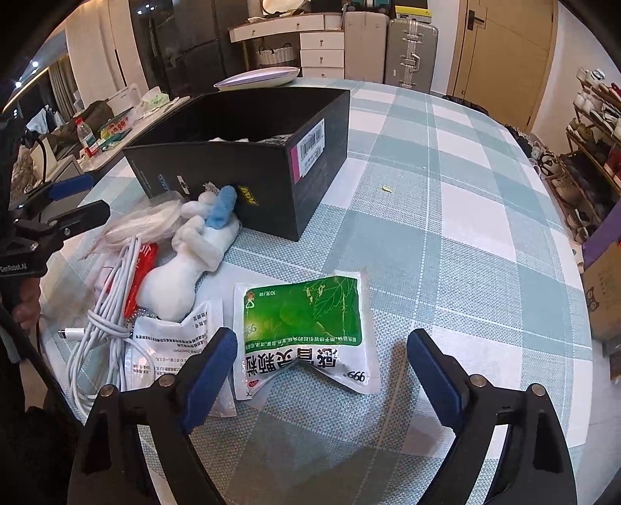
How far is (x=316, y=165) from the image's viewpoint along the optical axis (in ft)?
0.494

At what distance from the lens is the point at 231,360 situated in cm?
10.4

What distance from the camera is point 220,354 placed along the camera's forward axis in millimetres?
91

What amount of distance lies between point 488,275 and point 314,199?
14.3 centimetres

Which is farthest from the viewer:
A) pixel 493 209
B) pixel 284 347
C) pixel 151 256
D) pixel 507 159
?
pixel 507 159

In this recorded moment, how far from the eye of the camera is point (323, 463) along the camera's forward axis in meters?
0.090

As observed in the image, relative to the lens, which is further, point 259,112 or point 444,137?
point 444,137

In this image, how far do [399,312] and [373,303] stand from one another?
0.017 m

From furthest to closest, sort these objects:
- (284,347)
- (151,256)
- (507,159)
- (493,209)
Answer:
1. (507,159)
2. (493,209)
3. (151,256)
4. (284,347)

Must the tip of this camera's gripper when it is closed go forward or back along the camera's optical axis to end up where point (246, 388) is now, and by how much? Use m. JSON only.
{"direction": "back", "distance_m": 0.020}

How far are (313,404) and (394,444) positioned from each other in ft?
0.161

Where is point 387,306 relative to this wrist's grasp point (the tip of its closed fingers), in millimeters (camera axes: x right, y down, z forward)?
(38, -14, 9)

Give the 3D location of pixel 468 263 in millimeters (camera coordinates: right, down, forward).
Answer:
(108, -4, 152)

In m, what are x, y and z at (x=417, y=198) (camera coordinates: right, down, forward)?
(0.083, -0.061, 0.189)

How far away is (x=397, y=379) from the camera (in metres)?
0.114

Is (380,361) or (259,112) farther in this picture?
(259,112)

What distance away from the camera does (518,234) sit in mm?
169

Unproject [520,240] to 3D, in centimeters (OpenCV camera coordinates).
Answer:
(18.6, -2.7, 16.5)

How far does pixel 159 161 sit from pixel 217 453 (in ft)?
0.659

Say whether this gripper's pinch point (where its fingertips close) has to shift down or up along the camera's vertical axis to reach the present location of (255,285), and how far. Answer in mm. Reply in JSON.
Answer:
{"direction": "up", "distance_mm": 26}

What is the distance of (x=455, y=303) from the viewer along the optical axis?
137mm

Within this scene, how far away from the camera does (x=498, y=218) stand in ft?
0.590

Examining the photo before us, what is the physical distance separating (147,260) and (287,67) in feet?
1.875

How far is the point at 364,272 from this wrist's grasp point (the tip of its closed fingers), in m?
0.048

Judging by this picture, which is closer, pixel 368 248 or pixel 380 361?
pixel 380 361

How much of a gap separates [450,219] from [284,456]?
205 millimetres

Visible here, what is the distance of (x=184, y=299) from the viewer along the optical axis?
128 mm
